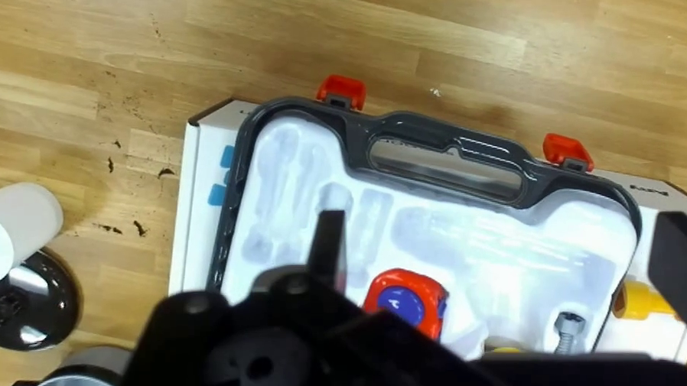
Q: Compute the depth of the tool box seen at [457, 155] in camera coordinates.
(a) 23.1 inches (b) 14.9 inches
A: (b)
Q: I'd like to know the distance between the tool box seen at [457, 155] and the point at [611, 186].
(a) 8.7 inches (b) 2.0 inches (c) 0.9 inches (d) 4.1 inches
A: (d)
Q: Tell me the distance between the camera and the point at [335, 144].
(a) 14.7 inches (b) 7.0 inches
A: (a)
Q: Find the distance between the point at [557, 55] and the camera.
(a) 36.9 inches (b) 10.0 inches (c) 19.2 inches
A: (c)
